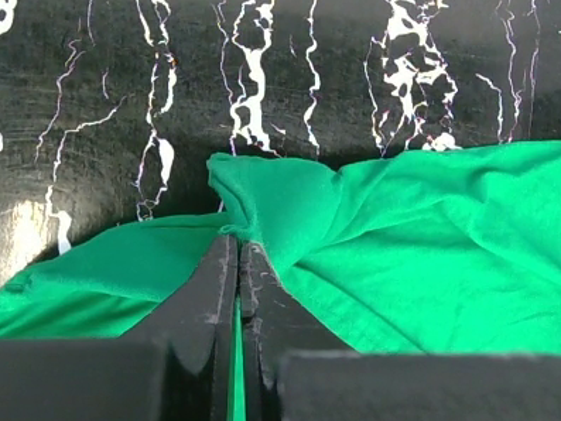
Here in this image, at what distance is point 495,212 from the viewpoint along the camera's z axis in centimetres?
36.6

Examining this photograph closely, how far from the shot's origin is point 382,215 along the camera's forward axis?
34.1cm

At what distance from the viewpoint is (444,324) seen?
0.375 meters

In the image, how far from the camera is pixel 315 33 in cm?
34.2

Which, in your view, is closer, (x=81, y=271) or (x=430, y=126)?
(x=81, y=271)

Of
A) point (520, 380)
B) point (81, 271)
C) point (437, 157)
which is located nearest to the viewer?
point (520, 380)

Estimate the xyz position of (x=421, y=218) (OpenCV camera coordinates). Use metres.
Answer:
(0.089, 0.005, 0.355)

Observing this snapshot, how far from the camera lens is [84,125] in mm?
315

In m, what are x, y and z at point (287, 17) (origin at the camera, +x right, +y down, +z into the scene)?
(0.004, -0.120, 0.337)

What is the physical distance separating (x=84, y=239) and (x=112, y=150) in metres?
0.055

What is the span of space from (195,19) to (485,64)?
19.4 cm

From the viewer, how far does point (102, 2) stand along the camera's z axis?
31.0cm

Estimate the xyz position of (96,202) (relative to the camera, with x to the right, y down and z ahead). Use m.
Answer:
(-0.109, -0.005, 0.321)

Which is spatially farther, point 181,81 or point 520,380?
point 181,81

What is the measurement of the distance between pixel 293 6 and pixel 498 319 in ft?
0.822

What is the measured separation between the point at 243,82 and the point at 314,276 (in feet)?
0.417

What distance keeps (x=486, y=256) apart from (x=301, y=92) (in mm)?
162

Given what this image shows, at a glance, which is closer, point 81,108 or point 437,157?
point 81,108

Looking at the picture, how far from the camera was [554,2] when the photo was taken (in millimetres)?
378

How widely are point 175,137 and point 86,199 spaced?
64mm

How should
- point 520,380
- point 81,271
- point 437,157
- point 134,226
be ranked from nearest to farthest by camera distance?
point 520,380, point 81,271, point 134,226, point 437,157

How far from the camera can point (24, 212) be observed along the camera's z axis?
31.2 centimetres

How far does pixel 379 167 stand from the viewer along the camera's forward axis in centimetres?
34.6
